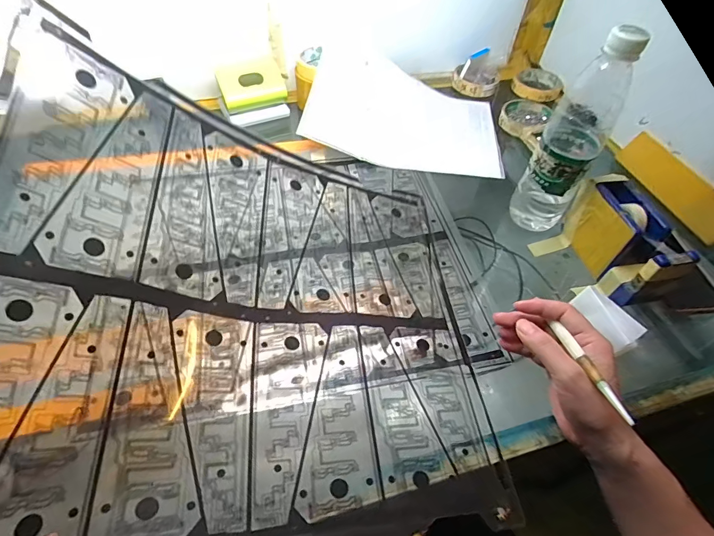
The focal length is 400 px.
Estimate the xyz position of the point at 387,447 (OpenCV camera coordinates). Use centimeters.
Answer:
(2.4, 14.6, 32.7)

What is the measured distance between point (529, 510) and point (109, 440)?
0.662m

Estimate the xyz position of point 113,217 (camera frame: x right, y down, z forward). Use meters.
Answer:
(-0.175, -0.036, 0.291)

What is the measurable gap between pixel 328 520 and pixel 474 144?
60.0 centimetres

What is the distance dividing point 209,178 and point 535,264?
1.733 ft

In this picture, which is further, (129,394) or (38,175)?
(129,394)

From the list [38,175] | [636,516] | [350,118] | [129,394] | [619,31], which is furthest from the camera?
[350,118]

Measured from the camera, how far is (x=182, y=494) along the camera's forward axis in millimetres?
272

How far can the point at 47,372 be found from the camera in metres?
0.244

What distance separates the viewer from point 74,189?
0.891 ft

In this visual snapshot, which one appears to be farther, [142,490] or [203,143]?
[203,143]

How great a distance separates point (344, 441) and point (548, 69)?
80.7 cm

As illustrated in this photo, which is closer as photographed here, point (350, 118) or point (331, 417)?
point (331, 417)

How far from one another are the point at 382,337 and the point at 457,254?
6.04 inches

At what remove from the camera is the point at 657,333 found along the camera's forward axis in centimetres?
61.1

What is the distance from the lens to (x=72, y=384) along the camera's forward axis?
25.5 cm

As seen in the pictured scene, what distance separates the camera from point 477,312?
1.428 ft

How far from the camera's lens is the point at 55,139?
266mm

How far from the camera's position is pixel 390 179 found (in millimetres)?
569

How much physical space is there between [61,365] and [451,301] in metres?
0.344

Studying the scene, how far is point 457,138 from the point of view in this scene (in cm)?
71.7

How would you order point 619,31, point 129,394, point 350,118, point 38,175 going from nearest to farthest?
point 38,175, point 129,394, point 619,31, point 350,118

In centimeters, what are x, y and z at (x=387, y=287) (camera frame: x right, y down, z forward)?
(3.4, 2.2, 44.8)
